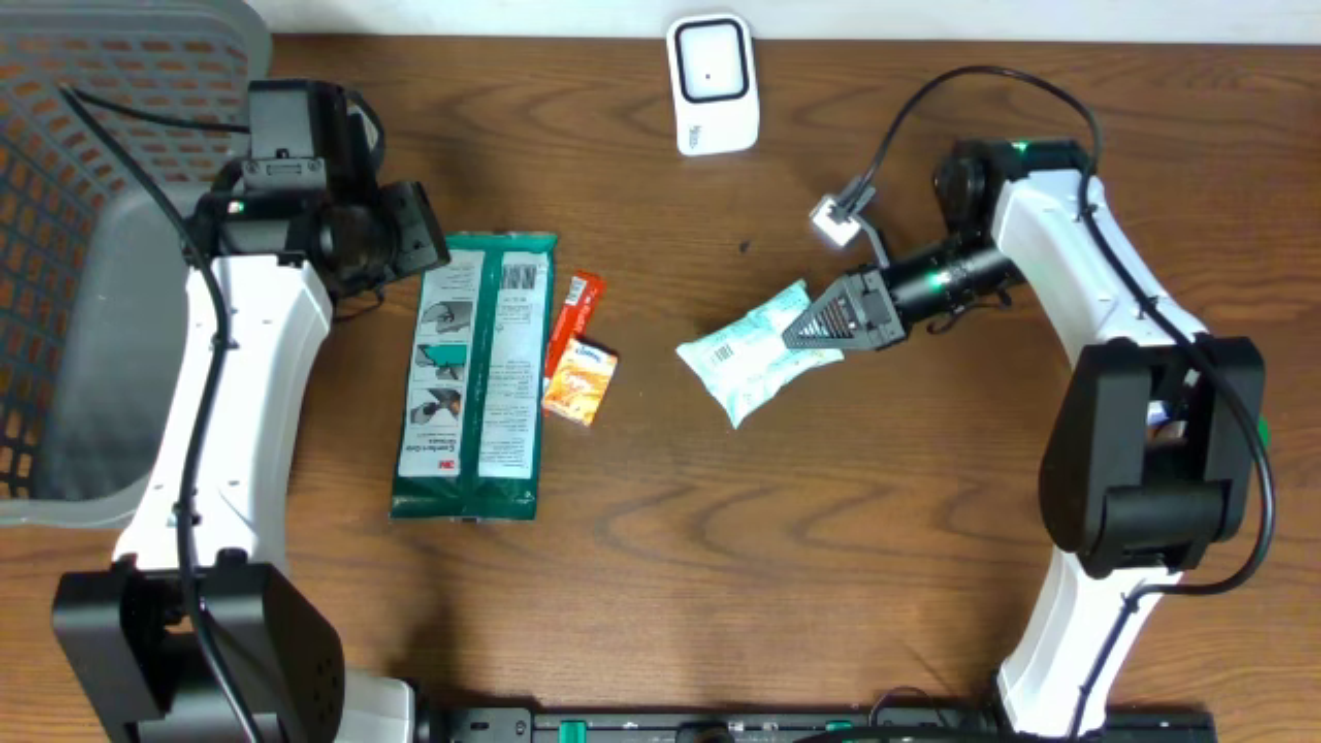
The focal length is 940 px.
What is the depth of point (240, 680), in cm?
41.8
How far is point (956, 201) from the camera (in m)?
0.687
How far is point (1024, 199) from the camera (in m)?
0.621
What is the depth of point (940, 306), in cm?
74.2
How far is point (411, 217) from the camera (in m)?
0.699
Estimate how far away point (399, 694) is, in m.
0.667
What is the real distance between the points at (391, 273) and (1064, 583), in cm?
51.2
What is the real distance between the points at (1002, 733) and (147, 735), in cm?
56.7
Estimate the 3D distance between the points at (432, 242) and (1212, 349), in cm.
51.1
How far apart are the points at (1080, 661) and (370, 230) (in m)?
0.551
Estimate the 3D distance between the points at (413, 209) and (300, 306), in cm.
21.0
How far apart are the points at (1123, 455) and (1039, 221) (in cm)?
17.5
